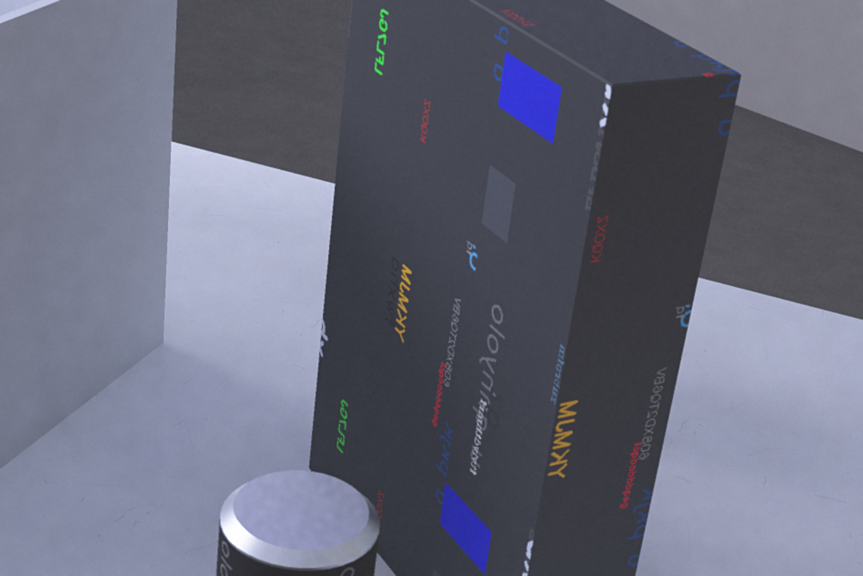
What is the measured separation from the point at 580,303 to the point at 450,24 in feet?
0.408

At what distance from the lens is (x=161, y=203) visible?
829mm

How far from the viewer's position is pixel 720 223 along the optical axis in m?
2.978

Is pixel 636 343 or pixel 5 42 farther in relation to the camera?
pixel 5 42

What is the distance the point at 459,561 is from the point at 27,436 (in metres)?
0.239

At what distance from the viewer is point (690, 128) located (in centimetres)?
54.6

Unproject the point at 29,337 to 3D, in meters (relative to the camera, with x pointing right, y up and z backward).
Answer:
(-0.190, -0.023, -0.743)

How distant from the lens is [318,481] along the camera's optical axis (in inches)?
21.10

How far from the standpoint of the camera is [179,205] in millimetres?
1037

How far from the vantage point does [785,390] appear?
907mm

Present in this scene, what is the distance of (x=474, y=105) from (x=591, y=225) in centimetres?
8.2

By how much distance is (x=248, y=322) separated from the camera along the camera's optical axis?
0.906 meters

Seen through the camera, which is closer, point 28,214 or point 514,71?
point 514,71

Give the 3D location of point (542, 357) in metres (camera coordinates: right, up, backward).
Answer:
(0.041, -0.026, -0.579)

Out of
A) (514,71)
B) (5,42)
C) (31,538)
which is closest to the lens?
(514,71)

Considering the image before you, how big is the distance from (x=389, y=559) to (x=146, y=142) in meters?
0.247

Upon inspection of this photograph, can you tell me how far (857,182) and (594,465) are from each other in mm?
2788

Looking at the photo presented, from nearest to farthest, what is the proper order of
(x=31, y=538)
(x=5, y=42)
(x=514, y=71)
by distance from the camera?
(x=514, y=71), (x=5, y=42), (x=31, y=538)

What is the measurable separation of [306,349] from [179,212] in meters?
0.189

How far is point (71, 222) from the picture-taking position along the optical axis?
29.55 inches

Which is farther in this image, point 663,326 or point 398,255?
point 398,255

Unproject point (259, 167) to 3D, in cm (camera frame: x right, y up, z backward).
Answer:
(-12.1, 8.4, -110.7)

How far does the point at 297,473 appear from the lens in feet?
1.766
